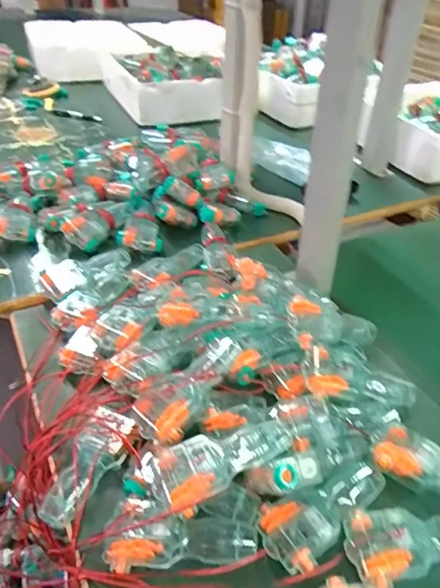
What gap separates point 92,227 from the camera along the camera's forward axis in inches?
29.09

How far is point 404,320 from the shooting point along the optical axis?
943 millimetres

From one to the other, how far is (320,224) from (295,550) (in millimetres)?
369

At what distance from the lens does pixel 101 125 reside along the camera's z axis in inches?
45.25

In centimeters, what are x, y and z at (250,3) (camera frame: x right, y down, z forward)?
(4.4, -40.7, 68.3)

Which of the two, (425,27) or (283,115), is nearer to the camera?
(283,115)

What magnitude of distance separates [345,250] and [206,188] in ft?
1.039

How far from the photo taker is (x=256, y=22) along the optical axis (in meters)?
0.709

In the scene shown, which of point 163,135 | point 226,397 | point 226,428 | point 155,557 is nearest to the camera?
point 155,557

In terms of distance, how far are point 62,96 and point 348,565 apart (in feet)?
4.405

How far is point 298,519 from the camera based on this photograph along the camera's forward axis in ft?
1.294

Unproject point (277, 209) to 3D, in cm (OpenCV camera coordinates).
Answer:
(10.0, -14.7, 83.3)

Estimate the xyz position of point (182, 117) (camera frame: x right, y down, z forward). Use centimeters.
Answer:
(-9.5, -44.6, 122.0)

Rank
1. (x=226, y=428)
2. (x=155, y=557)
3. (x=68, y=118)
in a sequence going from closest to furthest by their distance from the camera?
(x=155, y=557), (x=226, y=428), (x=68, y=118)

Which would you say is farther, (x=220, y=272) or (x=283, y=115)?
(x=283, y=115)

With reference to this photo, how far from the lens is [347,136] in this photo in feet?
1.682

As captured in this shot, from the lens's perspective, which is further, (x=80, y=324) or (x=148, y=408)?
(x=80, y=324)

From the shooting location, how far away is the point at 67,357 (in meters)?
0.540

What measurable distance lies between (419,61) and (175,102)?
1101mm

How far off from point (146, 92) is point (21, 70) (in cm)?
53.7

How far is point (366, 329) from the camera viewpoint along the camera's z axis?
1.847ft

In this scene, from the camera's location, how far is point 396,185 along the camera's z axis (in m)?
0.953

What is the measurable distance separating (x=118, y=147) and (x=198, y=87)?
380 millimetres
